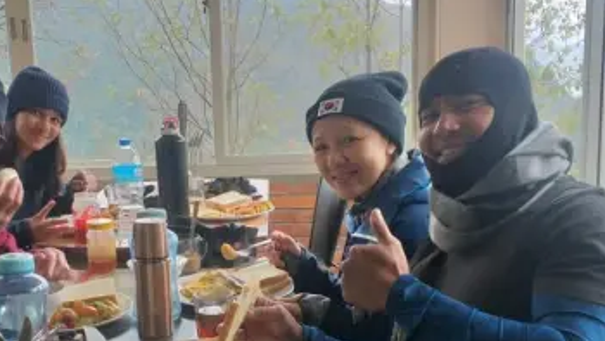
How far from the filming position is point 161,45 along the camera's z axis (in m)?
3.74

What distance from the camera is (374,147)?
1890 millimetres

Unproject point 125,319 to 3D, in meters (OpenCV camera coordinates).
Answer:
(-0.33, 0.28, 1.49)

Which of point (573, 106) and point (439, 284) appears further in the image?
point (573, 106)

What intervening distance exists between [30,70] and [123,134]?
3.47 feet

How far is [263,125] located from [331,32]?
20.3 inches

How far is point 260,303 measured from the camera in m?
1.48

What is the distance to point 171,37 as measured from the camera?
3739 millimetres

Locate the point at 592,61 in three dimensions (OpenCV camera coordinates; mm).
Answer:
(806, -302, 2430)

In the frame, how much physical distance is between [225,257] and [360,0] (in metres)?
2.02

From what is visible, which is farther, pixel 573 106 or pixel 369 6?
pixel 369 6

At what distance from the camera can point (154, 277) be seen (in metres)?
1.40

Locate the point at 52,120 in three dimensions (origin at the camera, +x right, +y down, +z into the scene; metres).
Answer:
(-0.85, -0.17, 2.71)

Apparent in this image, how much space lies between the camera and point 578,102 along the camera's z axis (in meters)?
2.52

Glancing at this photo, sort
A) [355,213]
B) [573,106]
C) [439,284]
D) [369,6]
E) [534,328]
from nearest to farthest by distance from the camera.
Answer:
[534,328] < [439,284] < [355,213] < [573,106] < [369,6]

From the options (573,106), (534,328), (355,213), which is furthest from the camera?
(573,106)

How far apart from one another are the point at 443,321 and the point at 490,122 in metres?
0.44

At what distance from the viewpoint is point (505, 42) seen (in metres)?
3.39

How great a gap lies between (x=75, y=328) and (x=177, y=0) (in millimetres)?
2567

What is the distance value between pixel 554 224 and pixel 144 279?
2.19 ft

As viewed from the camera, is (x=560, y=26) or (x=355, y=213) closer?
(x=355, y=213)

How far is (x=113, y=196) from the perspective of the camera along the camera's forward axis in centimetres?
285

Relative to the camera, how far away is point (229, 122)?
12.5 feet
